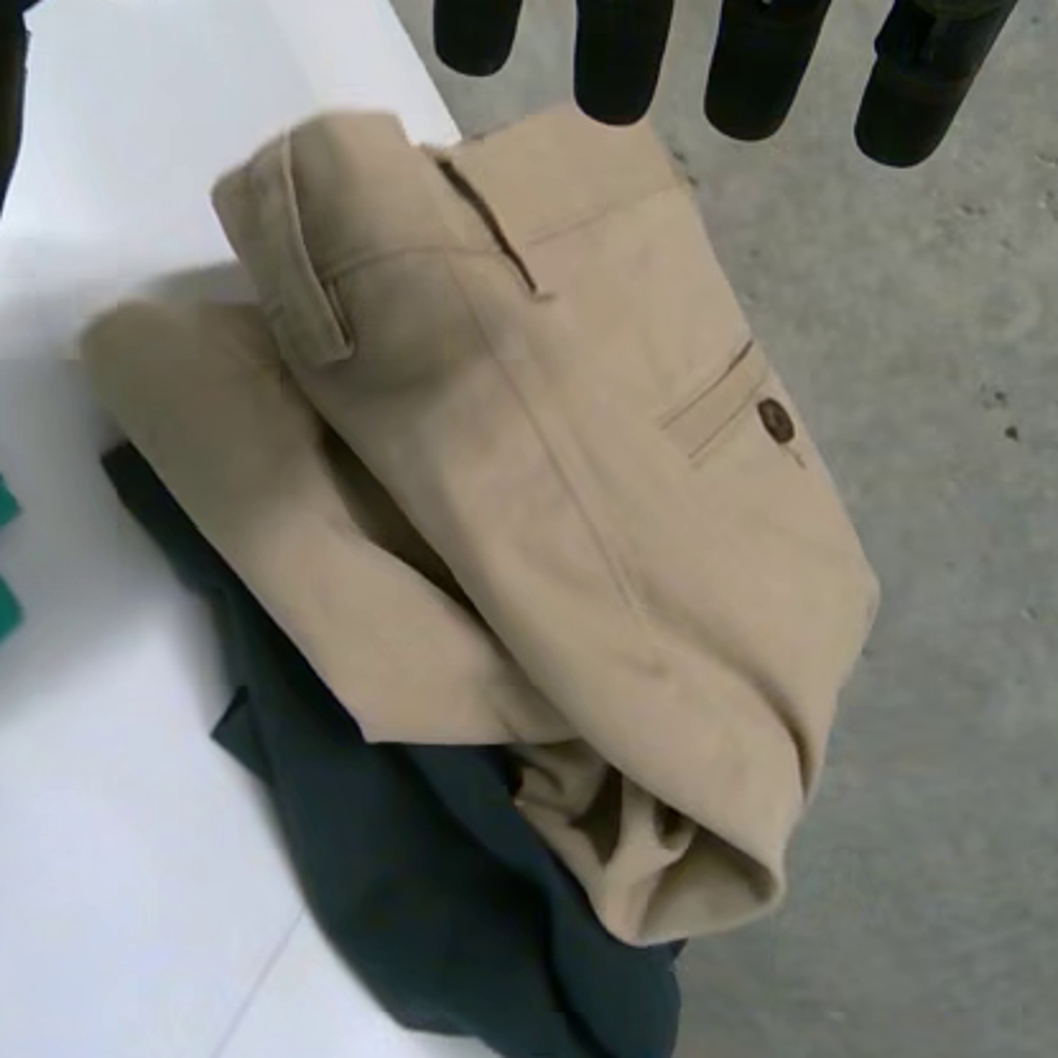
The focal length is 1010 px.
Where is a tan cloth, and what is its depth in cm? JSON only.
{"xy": [503, 309], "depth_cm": 25.4}
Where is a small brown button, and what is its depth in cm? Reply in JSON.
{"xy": [776, 416], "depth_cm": 31.9}
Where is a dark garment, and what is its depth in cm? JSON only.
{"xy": [462, 926], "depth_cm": 26.0}
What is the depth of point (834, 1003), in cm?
78.4
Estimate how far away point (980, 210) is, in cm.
54.4
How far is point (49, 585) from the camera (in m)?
0.235
